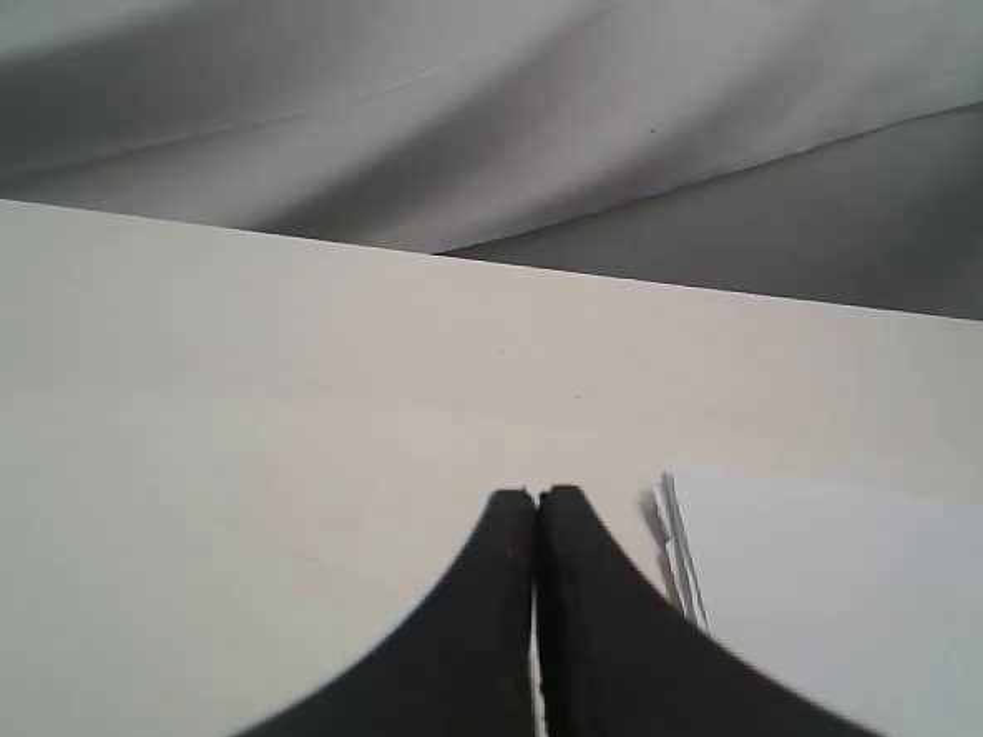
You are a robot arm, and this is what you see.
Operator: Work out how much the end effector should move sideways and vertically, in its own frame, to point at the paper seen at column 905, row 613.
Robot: Right: 18.2 cm, down: 18.5 cm.
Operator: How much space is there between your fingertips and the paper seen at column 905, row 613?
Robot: 35.0 cm.
